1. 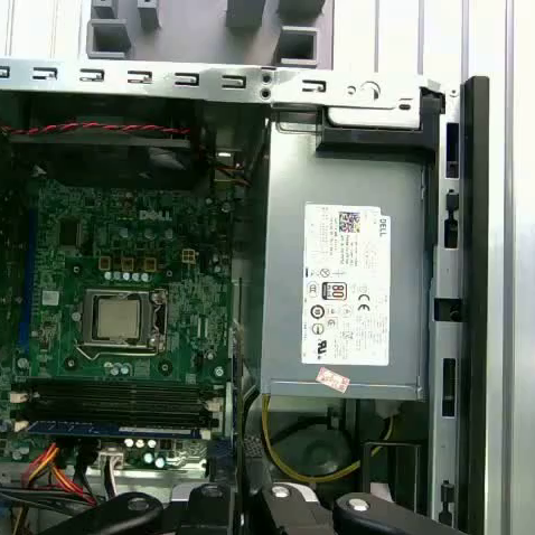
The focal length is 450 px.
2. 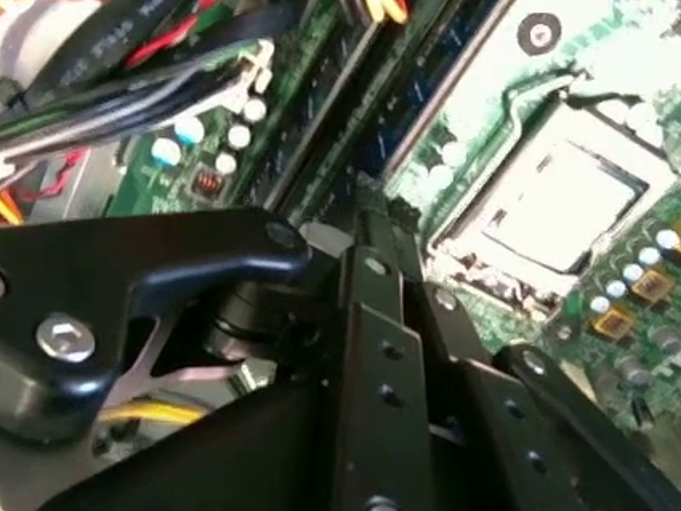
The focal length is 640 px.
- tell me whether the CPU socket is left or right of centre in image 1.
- left
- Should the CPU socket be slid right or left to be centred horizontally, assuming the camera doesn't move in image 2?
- left
